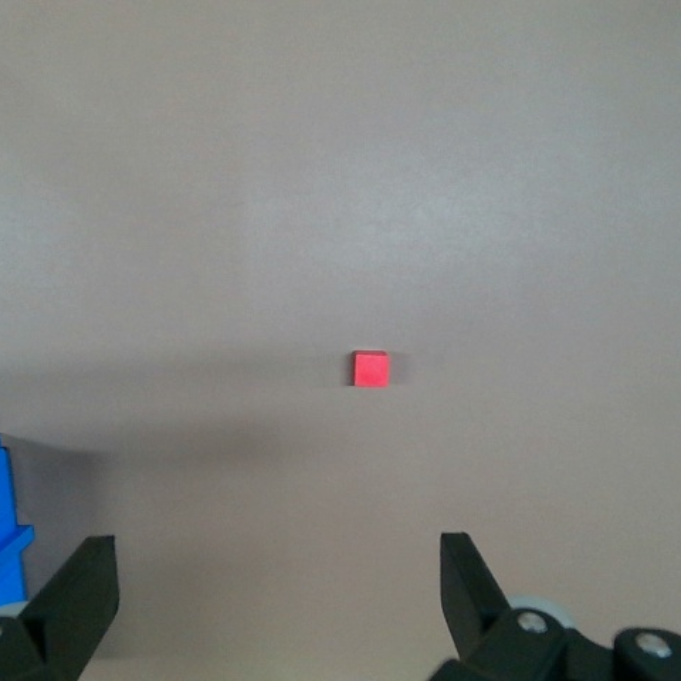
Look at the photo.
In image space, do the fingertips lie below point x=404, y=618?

No.

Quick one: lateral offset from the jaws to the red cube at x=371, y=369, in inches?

Right 3.0 inches.

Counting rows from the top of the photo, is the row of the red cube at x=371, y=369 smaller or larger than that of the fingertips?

Smaller.

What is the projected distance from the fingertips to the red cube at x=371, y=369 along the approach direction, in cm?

43.2 centimetres.

